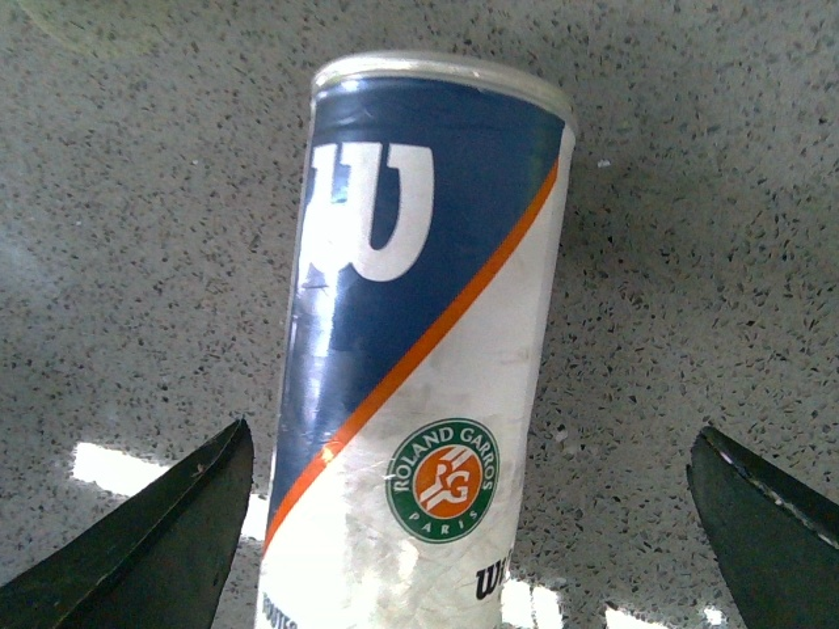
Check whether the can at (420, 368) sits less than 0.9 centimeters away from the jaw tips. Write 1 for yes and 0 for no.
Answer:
0
